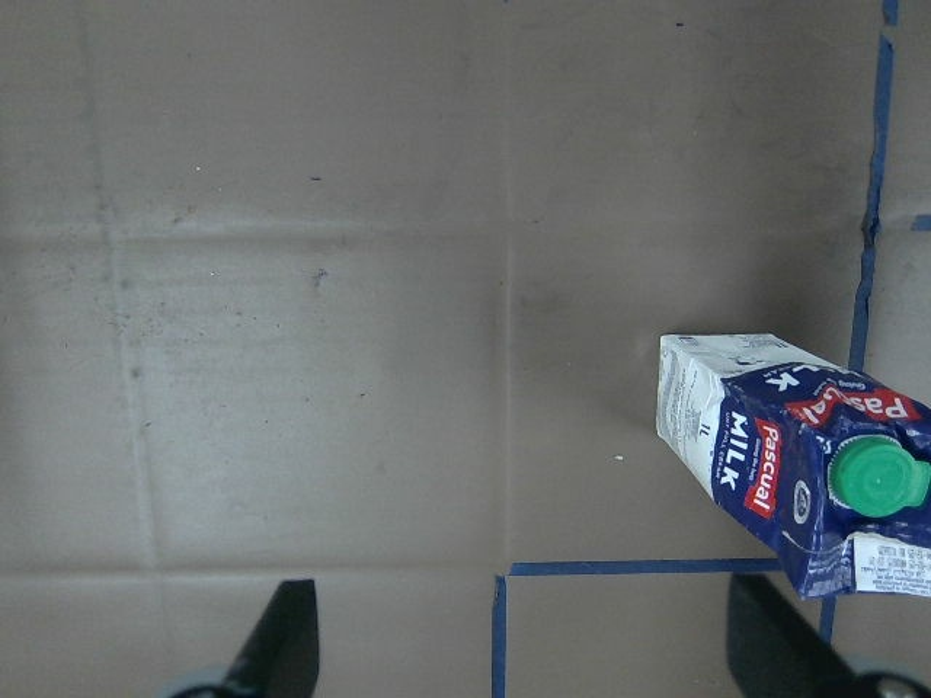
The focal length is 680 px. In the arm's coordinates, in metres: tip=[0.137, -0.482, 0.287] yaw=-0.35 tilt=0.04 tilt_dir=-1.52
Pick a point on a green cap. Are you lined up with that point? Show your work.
Green cap: pixel (874, 476)
Where the gripper would land: (483, 378)
Error right in the image ≈ 0.148 m
Error up in the image ≈ -0.008 m
Image right, in the arm's axes = (cos(yaw), sin(yaw)) = (cos(-0.35), sin(-0.35)) = (0.939, -0.343)
Image up, in the arm's axes = (-sin(yaw), cos(yaw)) = (0.343, 0.939)
Move = error right · image right + error up · image up = 0.148 · (0.939, -0.343) + (-0.008) · (0.343, 0.939) = (0.136, -0.058) m
Goal = tip + move = (0.137, -0.482) + (0.136, -0.058) = (0.273, -0.540) m
Length of the move = √(0.136² + (-0.058)²) = 0.148 m
Lined up (within 0.02 m)? 0.148 ≥ 0.02, so no
